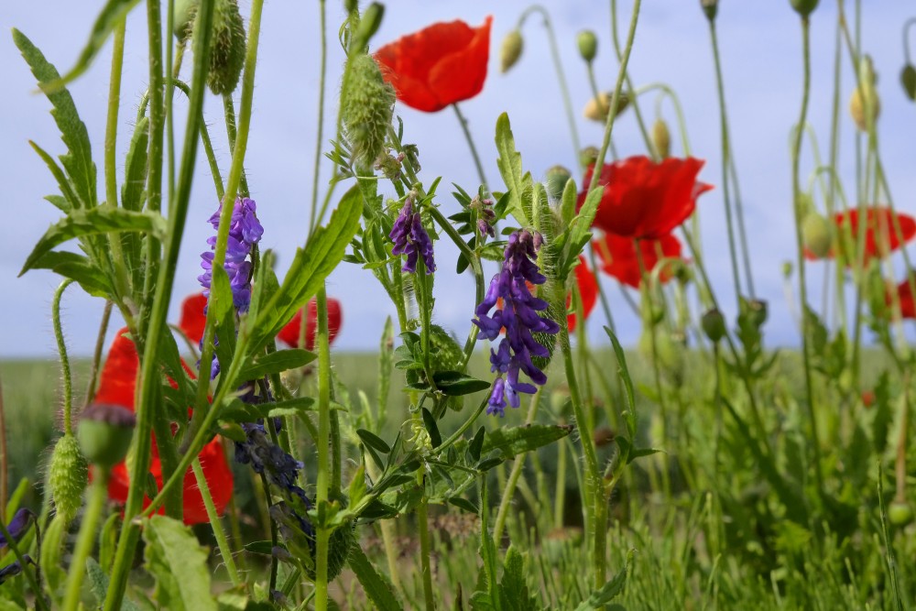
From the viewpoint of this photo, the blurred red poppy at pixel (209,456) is 0.441 meters away.
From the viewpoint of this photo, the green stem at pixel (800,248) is 0.591 meters away.
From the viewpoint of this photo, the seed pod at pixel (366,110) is 0.307 meters away.
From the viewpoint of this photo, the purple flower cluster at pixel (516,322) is 0.323 meters away.
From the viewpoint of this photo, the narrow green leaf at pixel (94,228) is 0.279 meters away.
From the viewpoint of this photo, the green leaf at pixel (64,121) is 0.308 meters away.
